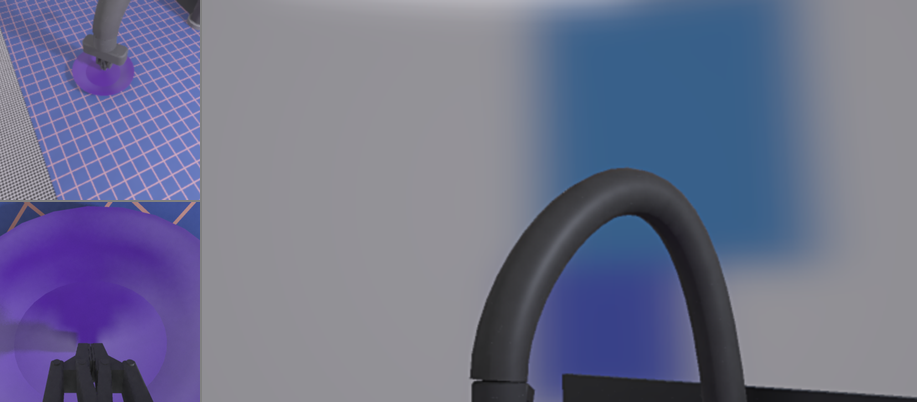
| foreground pick, the spot at pixel 86,204 vs the spot at pixel 19,370 | The spot at pixel 86,204 |
| the spot at pixel 40,397 vs the plate at 94,298 nearer camera | The plate at 94,298 |
| deeper object, the spot at pixel 178,396 vs the spot at pixel 114,303 | The spot at pixel 178,396 |
| estimated depth of the spot at pixel 19,293 | 12.9 centimetres |
| the spot at pixel 160,335 z-depth | 15.9 centimetres |
